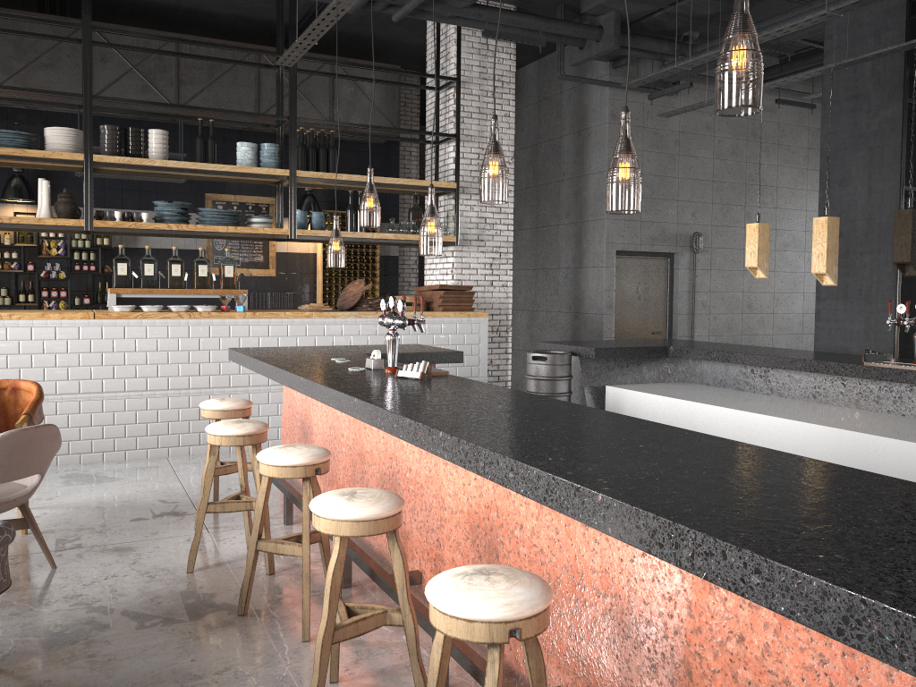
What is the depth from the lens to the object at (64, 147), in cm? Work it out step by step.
Opposite edges: (45, 146), (83, 146)
Physical span across the view ≈ 36.1 cm
Apparent span = 83 − 45 = 38 px
Focal length ≈ 790 px
Distance from the camera = focal length × physical span ÷ apparent span = 790 × 36.1 ÷ 38 = 750.5 cm
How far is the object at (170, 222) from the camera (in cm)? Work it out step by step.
Opposite edges: (155, 222), (188, 222)
Physical span across the view ≈ 32.8 cm
Apparent span = 188 − 155 = 33 px
Distance from the camera = focal length × physical span ÷ apparent span = 790 × 32.8 ÷ 33 = 785.2 cm
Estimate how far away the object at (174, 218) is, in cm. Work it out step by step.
Opposite edges: (153, 218), (190, 219)
Physical span across the view ≈ 36.7 cm
Apparent span = √((190 − 153)² + (219 − 218)²) = 37 px
Distance from the camera = focal length × physical span ÷ apparent span = 790 × 36.7 ÷ 37 = 783.6 cm
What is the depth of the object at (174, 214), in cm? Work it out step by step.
Opposite edges: (155, 213), (189, 215)
Physical span across the view ≈ 34.5 cm
Apparent span = √((189 − 155)² + (215 − 213)²) = 34 px
Distance from the camera = focal length × physical span ÷ apparent span = 790 × 34.5 ÷ 34 = 801.6 cm
